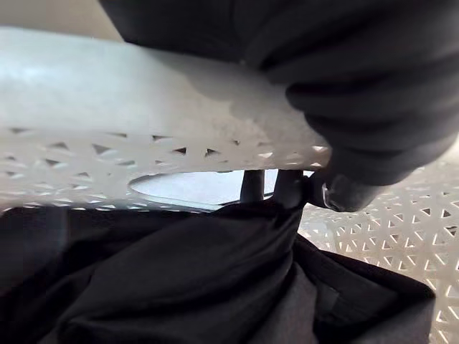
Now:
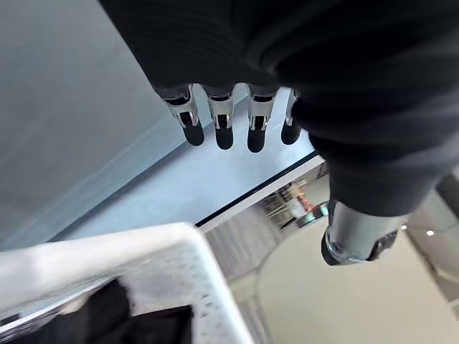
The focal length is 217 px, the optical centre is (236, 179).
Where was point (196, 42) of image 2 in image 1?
moved
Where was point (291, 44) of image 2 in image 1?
on the gripper
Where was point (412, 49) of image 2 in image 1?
on the gripper
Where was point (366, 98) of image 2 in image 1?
on the gripper
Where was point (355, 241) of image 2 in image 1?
moved
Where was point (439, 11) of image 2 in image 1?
on the gripper
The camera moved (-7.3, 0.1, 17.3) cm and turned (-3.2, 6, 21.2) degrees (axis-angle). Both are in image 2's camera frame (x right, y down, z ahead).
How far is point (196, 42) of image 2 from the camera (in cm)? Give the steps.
Match in image 1: it moved, so can't triangulate
Depth ≈ 6.2 cm
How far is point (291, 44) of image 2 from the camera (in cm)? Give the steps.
Match in image 1: it moves with the camera, so can't triangulate
Depth ≈ 5.3 cm
